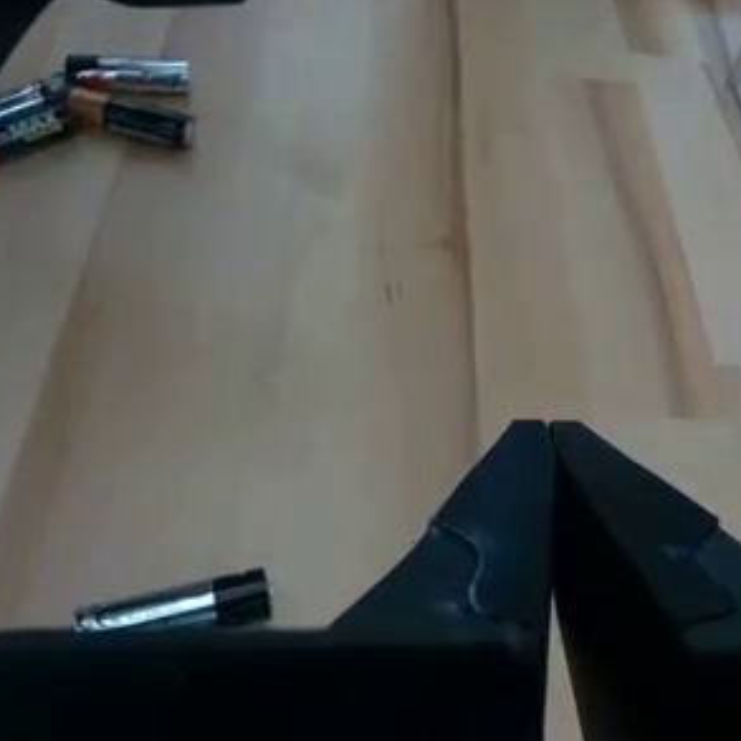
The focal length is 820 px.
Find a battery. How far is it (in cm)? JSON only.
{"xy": [104, 72], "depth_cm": 33.7}
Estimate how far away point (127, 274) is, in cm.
28.8
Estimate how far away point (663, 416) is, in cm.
29.0
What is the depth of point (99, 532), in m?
0.230
